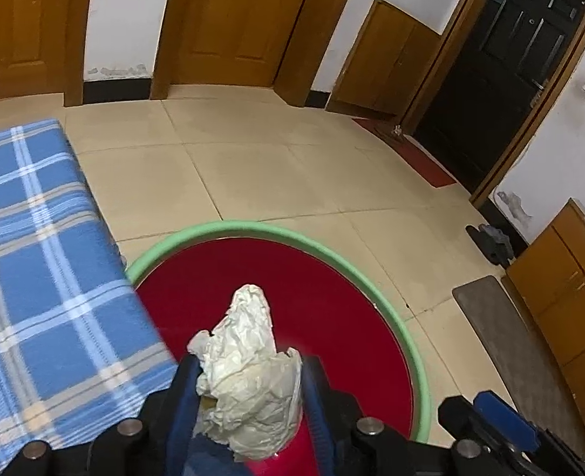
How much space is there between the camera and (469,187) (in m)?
2.216

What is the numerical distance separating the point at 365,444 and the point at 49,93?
1985 millimetres

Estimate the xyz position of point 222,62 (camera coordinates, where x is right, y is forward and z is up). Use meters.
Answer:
(-0.393, 1.799, 1.082)

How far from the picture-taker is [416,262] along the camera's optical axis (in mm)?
1288

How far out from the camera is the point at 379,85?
85.89 inches

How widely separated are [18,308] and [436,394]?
103.8cm

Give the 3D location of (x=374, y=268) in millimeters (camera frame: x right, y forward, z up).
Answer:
(295, 1158, -105)

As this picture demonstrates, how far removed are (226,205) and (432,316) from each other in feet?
2.708

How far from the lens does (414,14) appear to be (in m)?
1.779

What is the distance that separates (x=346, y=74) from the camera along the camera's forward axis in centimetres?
200.1

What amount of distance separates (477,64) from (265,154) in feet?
6.121

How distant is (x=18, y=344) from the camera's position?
4.79 inches

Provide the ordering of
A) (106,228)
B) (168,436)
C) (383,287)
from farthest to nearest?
(383,287) → (106,228) → (168,436)

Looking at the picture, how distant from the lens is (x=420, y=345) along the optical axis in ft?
3.221

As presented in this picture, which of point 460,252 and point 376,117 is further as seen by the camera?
point 376,117

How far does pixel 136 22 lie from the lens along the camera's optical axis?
117.4 cm

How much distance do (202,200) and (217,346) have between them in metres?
1.039

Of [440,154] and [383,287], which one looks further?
[440,154]

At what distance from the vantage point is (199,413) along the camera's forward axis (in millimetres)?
102

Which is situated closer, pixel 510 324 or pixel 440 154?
pixel 510 324

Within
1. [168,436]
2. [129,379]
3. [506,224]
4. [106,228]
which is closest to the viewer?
[168,436]

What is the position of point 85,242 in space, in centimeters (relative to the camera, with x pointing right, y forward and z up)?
(-13.1, 18.2, 0.1)

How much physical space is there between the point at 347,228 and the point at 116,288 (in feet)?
3.773
